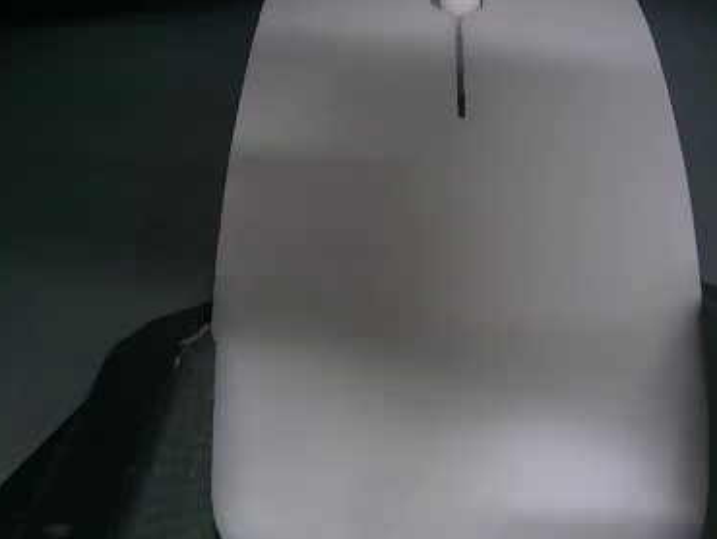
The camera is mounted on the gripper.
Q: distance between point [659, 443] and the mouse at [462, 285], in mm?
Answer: 27 mm
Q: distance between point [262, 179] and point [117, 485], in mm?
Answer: 39 mm
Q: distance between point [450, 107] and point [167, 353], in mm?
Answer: 46 mm
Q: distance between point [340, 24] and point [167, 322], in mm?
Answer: 47 mm
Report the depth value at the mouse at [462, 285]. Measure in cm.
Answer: 8.4 cm
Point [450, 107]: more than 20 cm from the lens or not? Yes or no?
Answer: no
